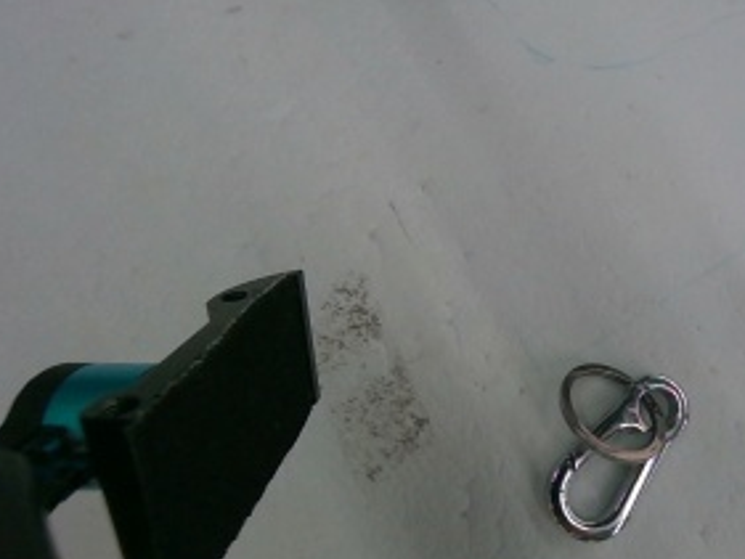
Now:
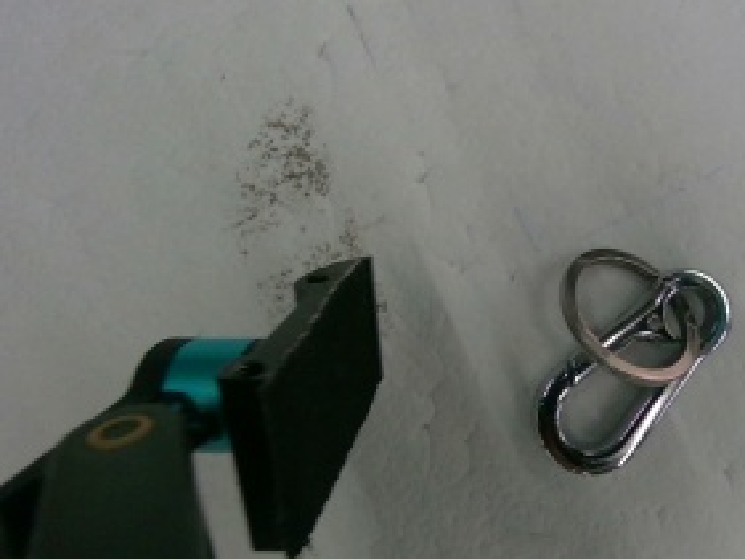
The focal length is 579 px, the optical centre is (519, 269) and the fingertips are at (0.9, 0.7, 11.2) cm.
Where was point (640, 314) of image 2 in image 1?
[620, 411]
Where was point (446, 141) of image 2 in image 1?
[466, 293]
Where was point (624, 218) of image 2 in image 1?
[601, 340]
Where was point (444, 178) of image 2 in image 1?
[466, 320]
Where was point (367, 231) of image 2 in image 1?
[412, 364]
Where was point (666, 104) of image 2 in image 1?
[624, 253]
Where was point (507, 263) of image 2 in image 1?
[517, 380]
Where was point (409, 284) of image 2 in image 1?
[445, 402]
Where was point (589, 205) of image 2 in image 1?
[575, 332]
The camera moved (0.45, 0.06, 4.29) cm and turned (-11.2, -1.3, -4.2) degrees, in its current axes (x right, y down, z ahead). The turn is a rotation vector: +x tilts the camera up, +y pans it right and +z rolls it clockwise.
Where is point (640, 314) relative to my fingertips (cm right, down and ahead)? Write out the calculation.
In image 1: (620, 411)
Lens distortion: small
Without the rotation = (620, 411) rotated by (11.2, 1.3, 4.2) degrees = (624, 303)
Parallax in x = 624 − 640 = -16 px
Pixels from centre = 624 − 519 = 105 px
Depth = (focal length × move right − pixels from centre × move ahead) ÷ parallax = (579 × 0.45 − 105 × 4.29) ÷ (-16) = (260.55 − 450.45) ÷ (-16) = -189.9 ÷ (-16) = 11.9 cm
Right of the camera = (x − centre x) × depth ÷ focal length = (640 − 519) × 11.9 ÷ 579 = 2.5 cm
Down from the camera = (y − centre y) × depth ÷ focal length = (314 − 269) × 11.9 ÷ 579 = 0.9 cm
From the fingertips = (right, down, depth) − fingertips = (2.5, 0.9, 11.9) − (0.9, 0.7, 11.2) = (1.6, 0.2, 0.7) cm
Would closing now pinch that exact spot? yes
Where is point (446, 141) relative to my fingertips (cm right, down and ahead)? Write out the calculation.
In image 1: (466, 293)
Lens distortion: small
Without the rotation = (466, 293) rotated by (11.2, 1.3, 4.2) degrees = (481, 176)
Parallax in x = 481 − 446 = 35 px
Pixels from centre = 481 − 519 = -38 px
Depth = (focal length × move right − pixels from centre × move ahead) ÷ parallax = (579 × 0.45 − (-38) × 4.29) ÷ 35 = (260.55 − (-163.02)) ÷ 35 = 423.57 ÷ 35 = 12.1 cm
Right of the camera = (x − centre x) × depth ÷ focal length = (446 − 519) × 12.1 ÷ 579 = -1.5 cm
Down from the camera = (y − centre y) × depth ÷ focal length = (141 − 269) × 12.1 ÷ 579 = -2.7 cm
From the fingertips = (right, down, depth) − fingertips = (-1.5, -2.7, 12.1) − (0.9, 0.7, 11.2) = (-2.4, -3.4, 0.9) cm
Would closing now pinch that exact spot? no
